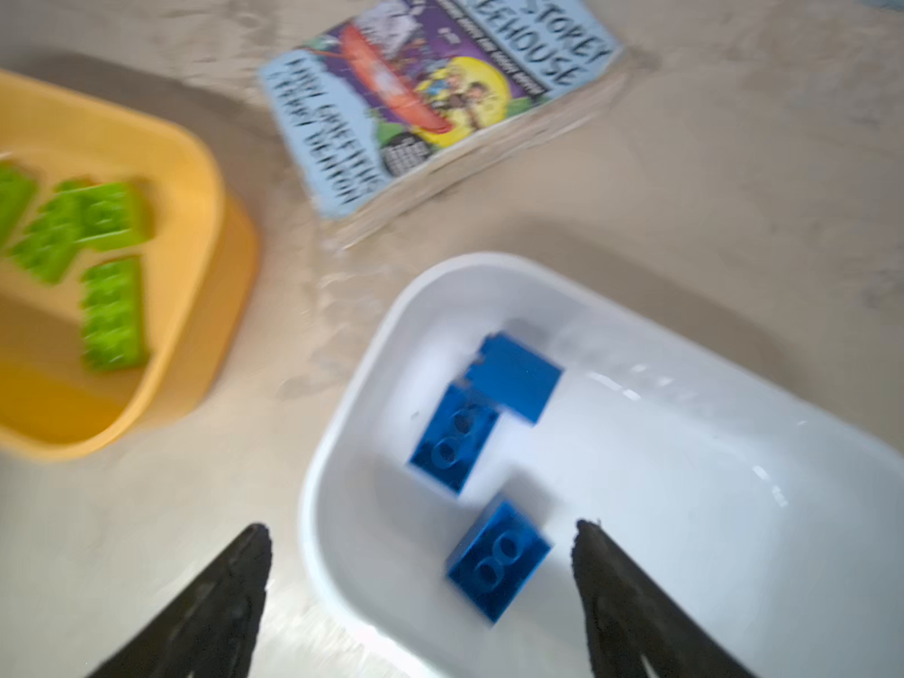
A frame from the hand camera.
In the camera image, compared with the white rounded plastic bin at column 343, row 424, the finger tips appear lower.
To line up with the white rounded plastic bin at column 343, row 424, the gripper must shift left.
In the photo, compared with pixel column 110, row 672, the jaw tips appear higher.
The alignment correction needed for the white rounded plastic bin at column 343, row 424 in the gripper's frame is 0.036 m left and 0.020 m down.
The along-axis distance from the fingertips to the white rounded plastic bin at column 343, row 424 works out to 0.072 m.
